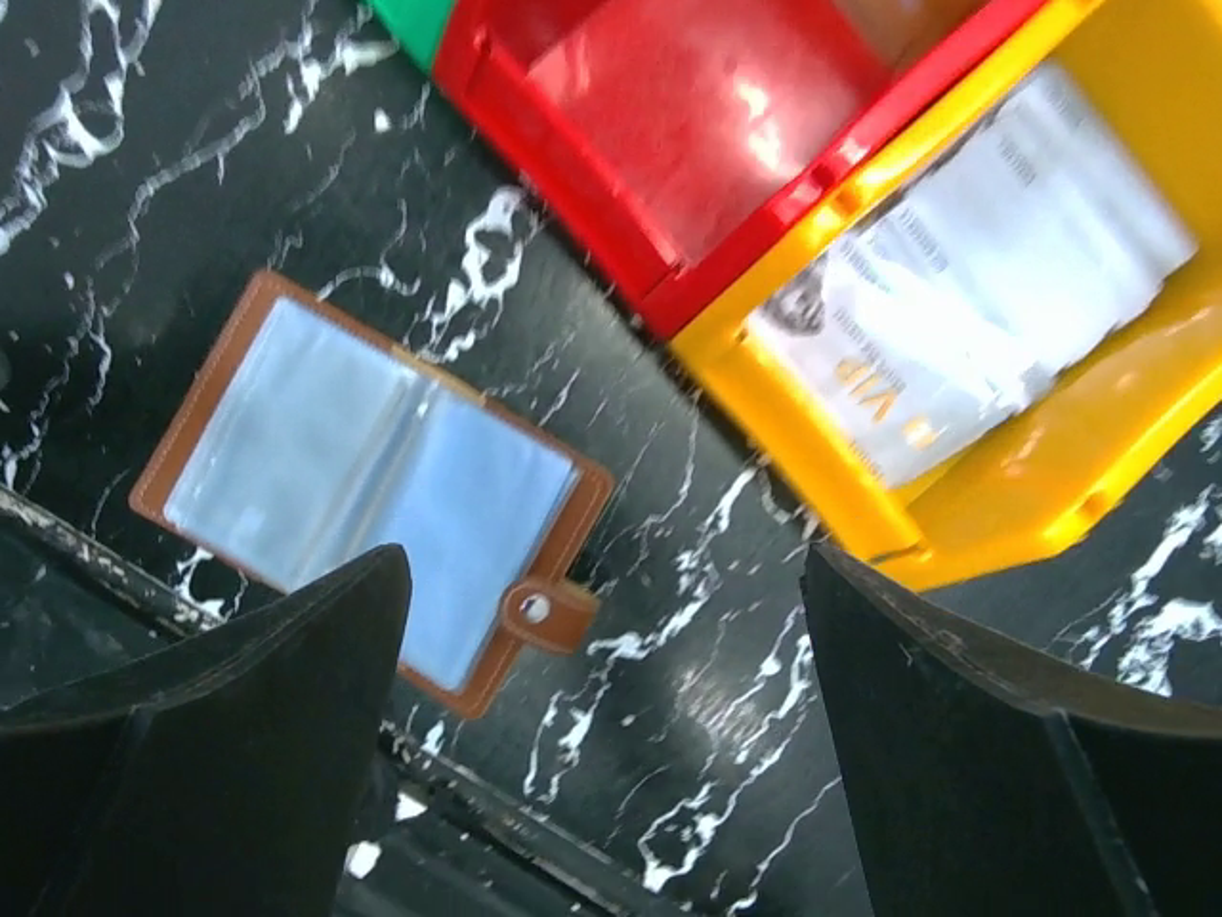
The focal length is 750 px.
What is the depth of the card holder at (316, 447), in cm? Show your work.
Physical size: about 17.3 cm
Edges: (192, 386), (586, 624)
Size in the image = sqrt((586 - 192)^2 + (624 - 386)^2) = 460 px
Distance from the camera = focal length * physical size / size in the image = 750 * 17.3 / 460 = 28.2 cm
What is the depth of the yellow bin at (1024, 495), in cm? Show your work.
Physical size: about 11.8 cm
Edges: (906, 130), (1177, 438)
Size in the image = sqrt((1177 - 906)^2 + (438 - 130)^2) = 410 px
Distance from the camera = focal length * physical size / size in the image = 750 * 11.8 / 410 = 21.6 cm
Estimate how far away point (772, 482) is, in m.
0.292
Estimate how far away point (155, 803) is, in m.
0.068
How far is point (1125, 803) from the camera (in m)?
0.057
